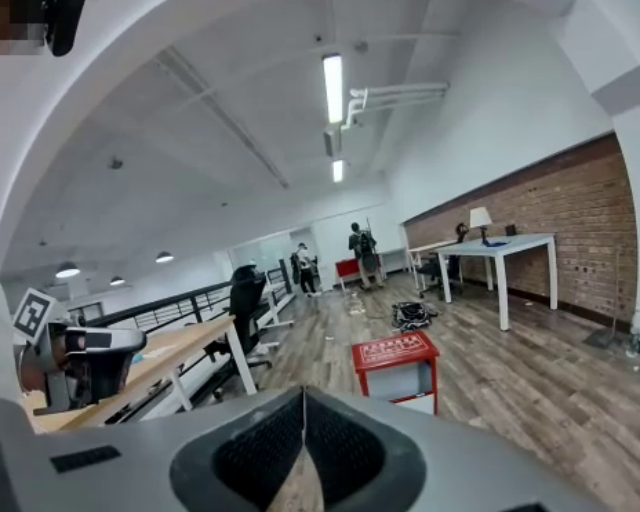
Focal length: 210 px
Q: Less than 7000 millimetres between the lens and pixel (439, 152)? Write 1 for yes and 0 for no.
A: 1
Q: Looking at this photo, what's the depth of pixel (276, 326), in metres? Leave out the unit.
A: 3.509
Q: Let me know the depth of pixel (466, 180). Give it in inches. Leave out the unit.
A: 101.8
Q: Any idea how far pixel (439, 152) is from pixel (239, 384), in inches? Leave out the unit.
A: 164.6
